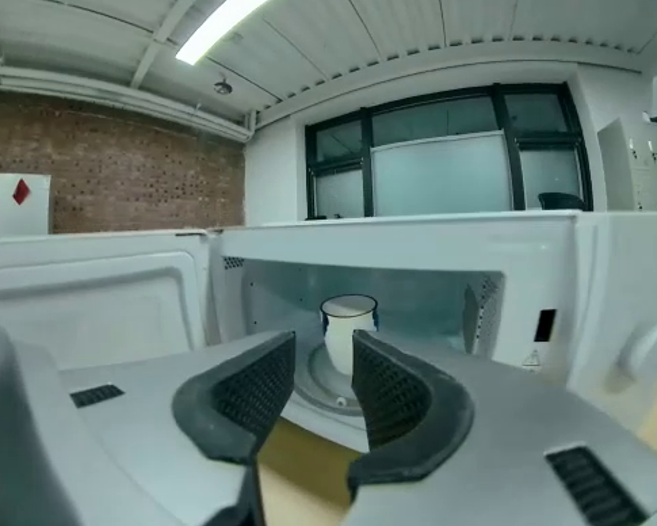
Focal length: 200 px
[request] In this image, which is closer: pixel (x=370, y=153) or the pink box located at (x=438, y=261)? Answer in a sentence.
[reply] I can't see the pink box here.
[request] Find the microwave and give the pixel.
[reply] (x=436, y=254)
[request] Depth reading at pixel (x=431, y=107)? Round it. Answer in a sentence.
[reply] The depth at pixel (x=431, y=107) is 2.0 metres.
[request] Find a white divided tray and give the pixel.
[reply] I don't see any white divided tray in this image.
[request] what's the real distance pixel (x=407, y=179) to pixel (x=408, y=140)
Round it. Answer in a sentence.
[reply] The real-world distance between pixel (x=407, y=179) and pixel (x=408, y=140) is approximately 0.6 metres.
